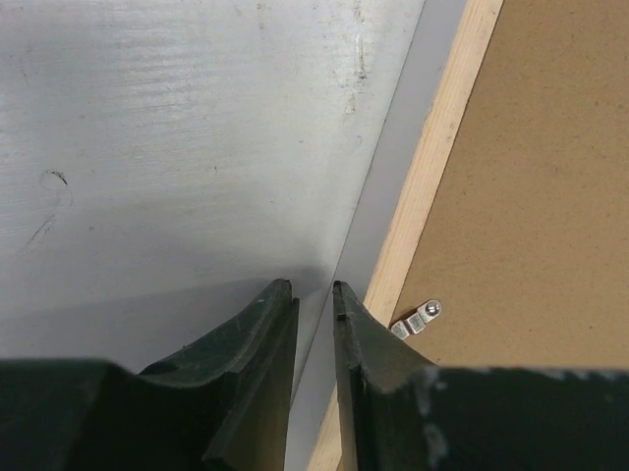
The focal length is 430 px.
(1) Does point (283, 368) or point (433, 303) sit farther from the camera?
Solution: Point (433, 303), I'd say.
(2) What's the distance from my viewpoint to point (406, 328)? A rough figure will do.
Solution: The camera is 174 mm from point (406, 328).
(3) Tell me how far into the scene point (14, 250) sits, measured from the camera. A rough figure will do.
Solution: Its depth is about 110 mm.
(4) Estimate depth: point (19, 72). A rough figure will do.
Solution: Maybe 100 mm.
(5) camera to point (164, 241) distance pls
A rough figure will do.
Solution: Looks like 127 mm.
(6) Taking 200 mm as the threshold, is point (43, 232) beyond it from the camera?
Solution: No.
